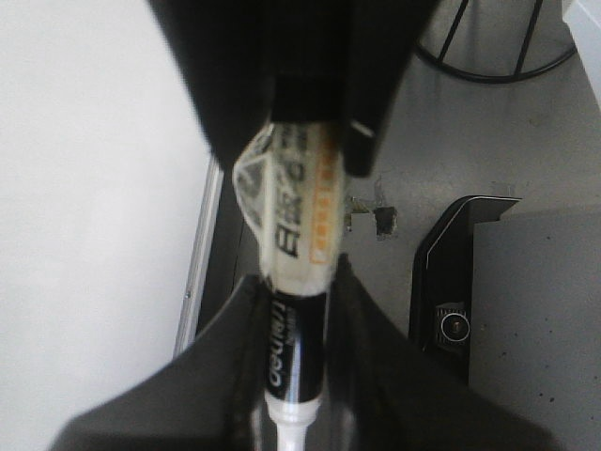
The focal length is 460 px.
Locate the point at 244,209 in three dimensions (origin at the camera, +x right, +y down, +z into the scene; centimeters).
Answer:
(-1.3, 0.1, 10.8)

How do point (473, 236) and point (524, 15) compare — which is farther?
point (524, 15)

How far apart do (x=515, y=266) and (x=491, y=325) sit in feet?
0.36

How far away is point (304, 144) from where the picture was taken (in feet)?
0.31

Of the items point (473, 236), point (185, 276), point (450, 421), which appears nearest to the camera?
point (450, 421)

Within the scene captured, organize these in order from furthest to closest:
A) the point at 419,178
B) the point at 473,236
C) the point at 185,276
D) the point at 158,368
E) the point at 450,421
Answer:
the point at 419,178, the point at 473,236, the point at 185,276, the point at 158,368, the point at 450,421

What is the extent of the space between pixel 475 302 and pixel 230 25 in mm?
805

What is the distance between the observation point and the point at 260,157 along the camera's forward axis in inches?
3.83

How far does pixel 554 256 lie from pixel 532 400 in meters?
0.19

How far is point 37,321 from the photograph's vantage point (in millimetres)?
305

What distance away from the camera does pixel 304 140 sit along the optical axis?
9.4cm

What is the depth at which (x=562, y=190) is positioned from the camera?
0.97 meters

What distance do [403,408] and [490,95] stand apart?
108.6 cm

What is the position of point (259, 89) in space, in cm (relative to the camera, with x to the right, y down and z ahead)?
(-0.7, -2.0, 8.2)

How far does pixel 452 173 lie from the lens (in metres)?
1.01

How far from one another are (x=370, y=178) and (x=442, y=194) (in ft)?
0.52

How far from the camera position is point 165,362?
1.097 feet

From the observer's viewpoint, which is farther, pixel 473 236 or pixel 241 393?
pixel 473 236

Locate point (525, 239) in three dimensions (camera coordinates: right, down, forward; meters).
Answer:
(0.318, 0.049, 0.659)

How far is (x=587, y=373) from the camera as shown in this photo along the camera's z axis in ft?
1.65

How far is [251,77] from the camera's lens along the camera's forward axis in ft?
0.26

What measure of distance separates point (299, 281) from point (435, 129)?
99.9cm

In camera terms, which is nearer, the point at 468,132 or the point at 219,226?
the point at 219,226
